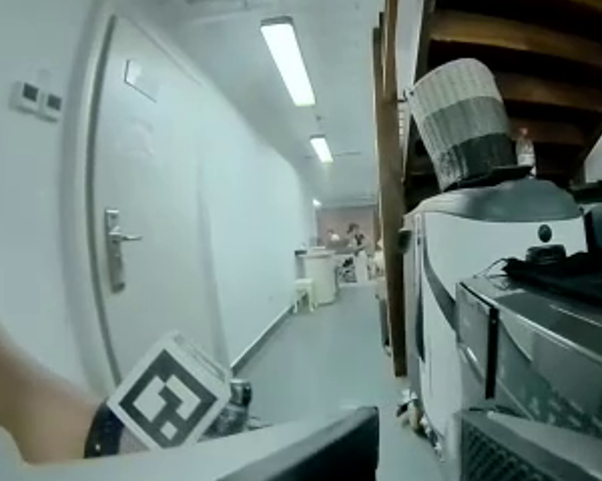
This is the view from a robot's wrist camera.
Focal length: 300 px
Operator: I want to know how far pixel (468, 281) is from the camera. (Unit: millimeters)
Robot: Around 467 mm.
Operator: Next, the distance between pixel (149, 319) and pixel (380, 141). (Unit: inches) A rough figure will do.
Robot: I get 63 in.
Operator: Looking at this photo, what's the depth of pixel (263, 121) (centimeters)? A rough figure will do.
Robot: That's 349 cm.
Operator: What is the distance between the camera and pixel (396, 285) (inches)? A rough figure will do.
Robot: Somewhere near 71 in.
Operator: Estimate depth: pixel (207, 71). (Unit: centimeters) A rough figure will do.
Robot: 224 cm, roughly.
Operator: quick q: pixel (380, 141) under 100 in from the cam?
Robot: Yes
